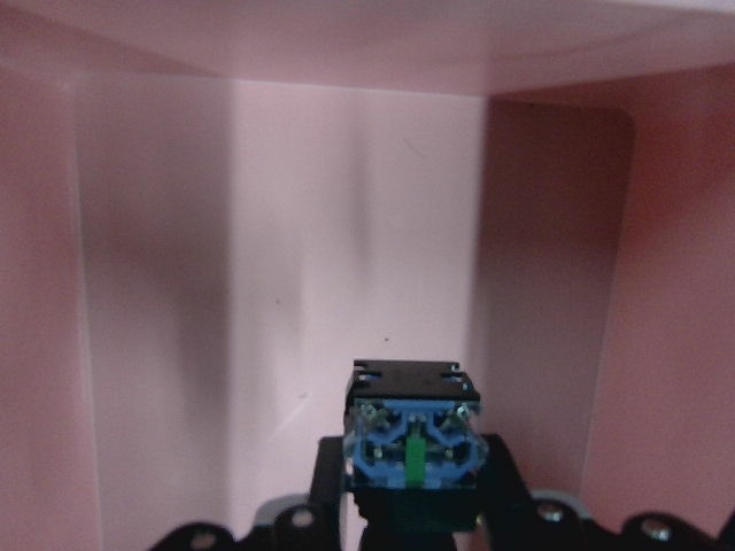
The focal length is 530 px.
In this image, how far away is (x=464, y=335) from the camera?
252mm

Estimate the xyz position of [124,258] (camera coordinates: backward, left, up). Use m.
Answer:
(-0.228, 0.105, 0.008)

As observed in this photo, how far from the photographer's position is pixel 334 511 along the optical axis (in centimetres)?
12.0

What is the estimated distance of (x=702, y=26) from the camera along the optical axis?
0.460 feet

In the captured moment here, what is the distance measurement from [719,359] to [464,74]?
0.470ft

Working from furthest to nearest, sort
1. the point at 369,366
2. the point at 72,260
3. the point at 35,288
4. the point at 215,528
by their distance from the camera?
the point at 72,260
the point at 35,288
the point at 369,366
the point at 215,528

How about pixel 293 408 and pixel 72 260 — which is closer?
pixel 72 260

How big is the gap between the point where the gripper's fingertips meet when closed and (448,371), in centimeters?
3.2

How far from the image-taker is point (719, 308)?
20.0 cm

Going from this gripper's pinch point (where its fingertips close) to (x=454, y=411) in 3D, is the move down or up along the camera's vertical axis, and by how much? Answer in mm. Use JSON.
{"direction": "up", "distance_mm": 24}

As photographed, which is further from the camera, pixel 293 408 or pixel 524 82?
pixel 293 408

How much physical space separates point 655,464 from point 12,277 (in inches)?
10.45

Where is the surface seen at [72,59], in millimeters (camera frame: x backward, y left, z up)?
(-189, 106, 78)

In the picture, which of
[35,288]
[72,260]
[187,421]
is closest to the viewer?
[35,288]

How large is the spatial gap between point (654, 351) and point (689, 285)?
0.034 m

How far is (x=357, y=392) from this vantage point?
13.9cm

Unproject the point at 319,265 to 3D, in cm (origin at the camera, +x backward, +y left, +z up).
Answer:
(-23.8, 2.2, 0.5)

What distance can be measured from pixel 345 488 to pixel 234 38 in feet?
0.444

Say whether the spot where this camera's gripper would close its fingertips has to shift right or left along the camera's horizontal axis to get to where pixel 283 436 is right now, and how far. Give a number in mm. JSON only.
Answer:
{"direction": "left", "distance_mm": 53}

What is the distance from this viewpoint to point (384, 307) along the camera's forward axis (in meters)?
0.245

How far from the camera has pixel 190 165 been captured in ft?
0.727

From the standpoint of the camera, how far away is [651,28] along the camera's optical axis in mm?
143

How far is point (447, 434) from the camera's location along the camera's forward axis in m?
0.137

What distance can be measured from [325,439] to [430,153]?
0.437 feet

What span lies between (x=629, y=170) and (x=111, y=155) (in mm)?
226

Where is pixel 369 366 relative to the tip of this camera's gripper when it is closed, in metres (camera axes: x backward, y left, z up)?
(0.000, 0.012, 0.031)
